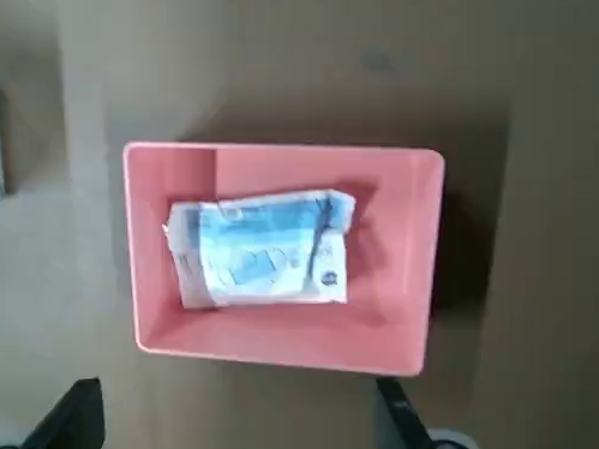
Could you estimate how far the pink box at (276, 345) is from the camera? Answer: The pink box at (276, 345) sits about 54.6 centimetres away.
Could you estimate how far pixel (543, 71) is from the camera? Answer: Pixel (543, 71) sits about 51.0 centimetres away.
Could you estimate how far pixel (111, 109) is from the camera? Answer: Pixel (111, 109) sits about 56.2 centimetres away.
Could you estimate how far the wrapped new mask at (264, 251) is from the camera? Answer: The wrapped new mask at (264, 251) sits about 56.4 centimetres away.
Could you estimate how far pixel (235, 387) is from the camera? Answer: Pixel (235, 387) sits about 64.9 centimetres away.
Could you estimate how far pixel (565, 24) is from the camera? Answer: Pixel (565, 24) sits about 49.6 centimetres away.
